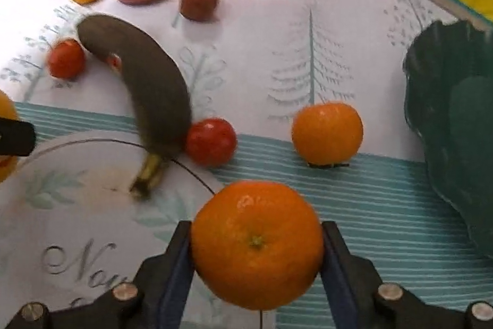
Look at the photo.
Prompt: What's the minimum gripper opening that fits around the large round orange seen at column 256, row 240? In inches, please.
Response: Close to 1.7 inches.

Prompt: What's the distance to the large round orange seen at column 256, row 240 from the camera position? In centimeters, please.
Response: Approximately 9.4 centimeters.

